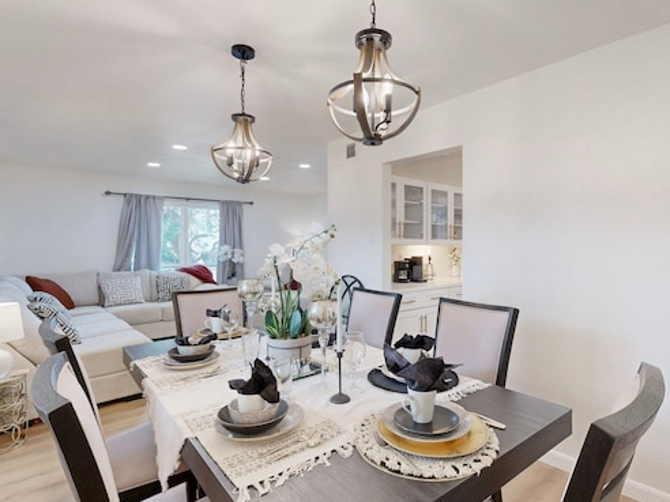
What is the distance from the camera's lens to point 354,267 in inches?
149

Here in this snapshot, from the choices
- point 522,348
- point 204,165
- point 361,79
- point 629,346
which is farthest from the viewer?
point 204,165

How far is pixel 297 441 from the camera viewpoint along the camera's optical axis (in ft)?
3.56

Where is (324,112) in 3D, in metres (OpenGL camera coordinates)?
(-0.08, 1.12, -3.04)

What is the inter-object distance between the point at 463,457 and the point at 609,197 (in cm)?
182

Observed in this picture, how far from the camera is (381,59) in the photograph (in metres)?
1.45

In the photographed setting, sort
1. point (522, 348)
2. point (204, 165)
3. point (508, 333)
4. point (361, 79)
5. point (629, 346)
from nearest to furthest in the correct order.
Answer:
point (361, 79) < point (508, 333) < point (629, 346) < point (522, 348) < point (204, 165)

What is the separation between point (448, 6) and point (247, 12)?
3.03ft

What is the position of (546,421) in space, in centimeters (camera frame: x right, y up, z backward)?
(67, -54, -122)

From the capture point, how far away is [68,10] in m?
1.70

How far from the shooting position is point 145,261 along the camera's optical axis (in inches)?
228

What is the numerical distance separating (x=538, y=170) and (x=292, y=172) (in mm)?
3681

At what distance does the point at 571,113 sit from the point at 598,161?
1.08ft

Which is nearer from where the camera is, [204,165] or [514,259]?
[514,259]

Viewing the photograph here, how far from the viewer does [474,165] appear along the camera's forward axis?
8.90 feet

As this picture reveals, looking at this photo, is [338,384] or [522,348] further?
[522,348]

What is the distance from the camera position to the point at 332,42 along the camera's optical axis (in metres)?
2.00

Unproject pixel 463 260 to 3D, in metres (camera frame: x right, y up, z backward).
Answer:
(0.95, -0.07, -2.83)

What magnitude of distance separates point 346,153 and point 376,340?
84.1 inches

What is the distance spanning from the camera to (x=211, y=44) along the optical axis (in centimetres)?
200

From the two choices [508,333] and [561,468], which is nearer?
[508,333]

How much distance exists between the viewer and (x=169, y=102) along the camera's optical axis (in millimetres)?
2814

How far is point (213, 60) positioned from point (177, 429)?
6.43 feet
